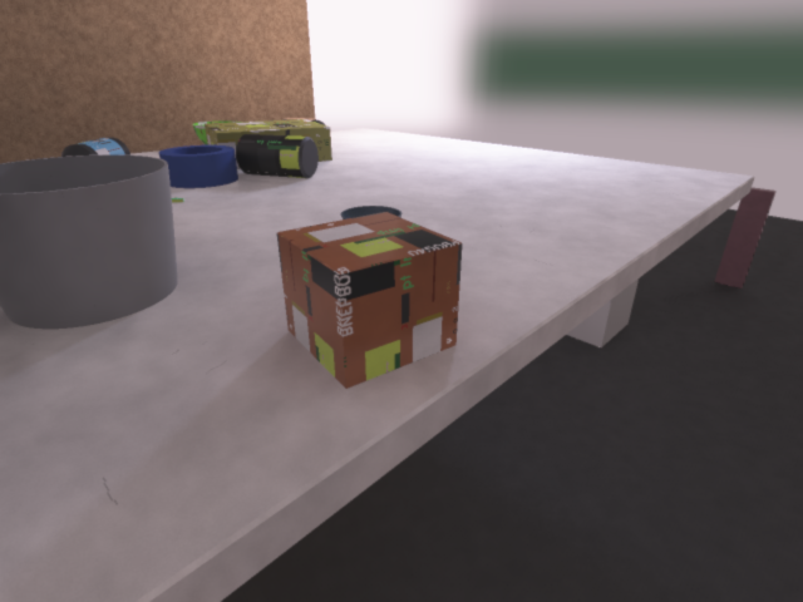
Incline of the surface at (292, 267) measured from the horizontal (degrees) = 90
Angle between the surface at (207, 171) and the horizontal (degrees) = 90
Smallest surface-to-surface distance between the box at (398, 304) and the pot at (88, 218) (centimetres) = 11.2
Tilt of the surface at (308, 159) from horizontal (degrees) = 90
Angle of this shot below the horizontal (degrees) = 26
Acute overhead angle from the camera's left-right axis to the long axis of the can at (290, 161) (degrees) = 17
